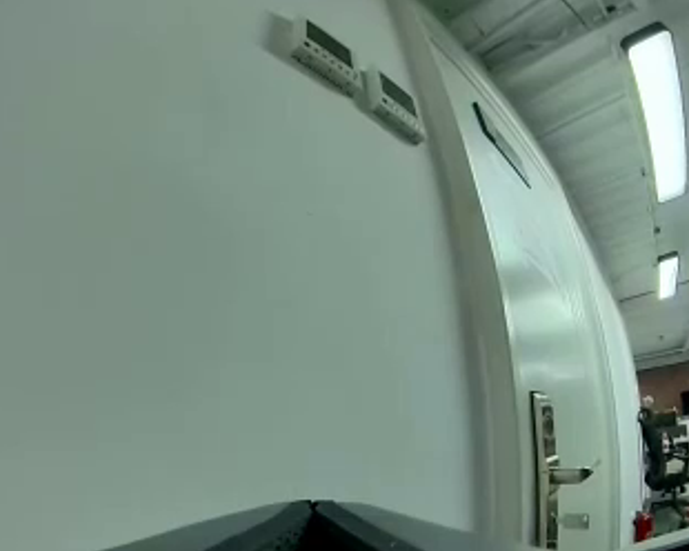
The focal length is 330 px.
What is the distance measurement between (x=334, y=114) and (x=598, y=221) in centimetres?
328.6

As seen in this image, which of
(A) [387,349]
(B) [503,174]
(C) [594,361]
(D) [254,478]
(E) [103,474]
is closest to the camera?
(E) [103,474]

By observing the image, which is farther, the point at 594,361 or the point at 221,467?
the point at 594,361

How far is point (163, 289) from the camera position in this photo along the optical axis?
6.08 inches

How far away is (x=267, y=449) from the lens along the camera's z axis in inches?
6.27

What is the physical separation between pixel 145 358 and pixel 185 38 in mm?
252

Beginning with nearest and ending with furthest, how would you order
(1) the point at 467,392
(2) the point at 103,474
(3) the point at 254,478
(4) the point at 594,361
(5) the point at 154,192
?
(2) the point at 103,474 → (3) the point at 254,478 → (5) the point at 154,192 → (1) the point at 467,392 → (4) the point at 594,361

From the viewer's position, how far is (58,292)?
0.392 feet

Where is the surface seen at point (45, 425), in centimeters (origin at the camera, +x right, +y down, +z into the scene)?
(-12.1, 5.6, 9.6)

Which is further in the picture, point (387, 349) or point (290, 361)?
point (387, 349)

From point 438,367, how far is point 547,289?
598 millimetres

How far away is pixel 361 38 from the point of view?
48.0 cm

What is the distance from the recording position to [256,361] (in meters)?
0.176

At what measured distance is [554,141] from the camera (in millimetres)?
1976

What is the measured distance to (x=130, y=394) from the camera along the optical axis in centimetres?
12.5

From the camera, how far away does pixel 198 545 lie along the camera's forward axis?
63 mm

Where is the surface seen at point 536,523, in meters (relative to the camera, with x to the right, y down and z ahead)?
(0.305, 0.359, 0.391)

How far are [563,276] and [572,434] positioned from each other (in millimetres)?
504

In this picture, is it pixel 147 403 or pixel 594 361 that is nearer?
pixel 147 403

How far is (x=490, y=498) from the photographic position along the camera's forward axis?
0.299 m

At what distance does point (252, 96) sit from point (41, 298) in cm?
21.7

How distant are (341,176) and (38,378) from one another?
262 mm

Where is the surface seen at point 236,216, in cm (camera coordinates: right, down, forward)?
(-6.6, -3.8, 20.3)
